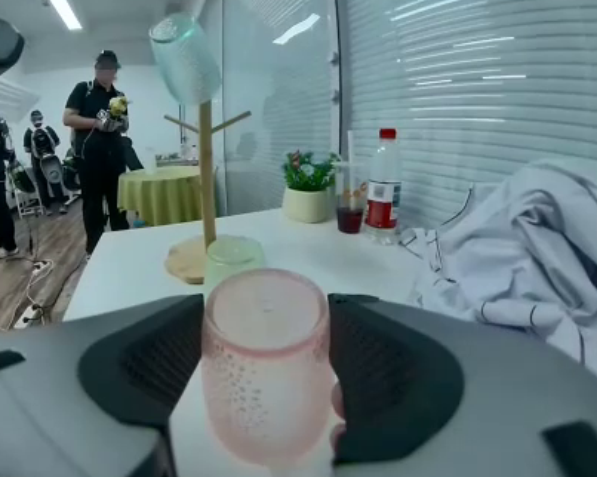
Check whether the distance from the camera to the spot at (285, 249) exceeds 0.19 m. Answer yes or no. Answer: yes
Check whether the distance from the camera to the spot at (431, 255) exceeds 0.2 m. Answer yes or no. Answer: yes
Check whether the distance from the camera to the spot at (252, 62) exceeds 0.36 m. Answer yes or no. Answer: yes
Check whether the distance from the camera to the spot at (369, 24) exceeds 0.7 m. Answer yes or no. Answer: no
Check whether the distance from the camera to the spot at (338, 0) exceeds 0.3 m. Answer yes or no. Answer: yes
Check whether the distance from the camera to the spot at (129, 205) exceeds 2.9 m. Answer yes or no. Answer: no
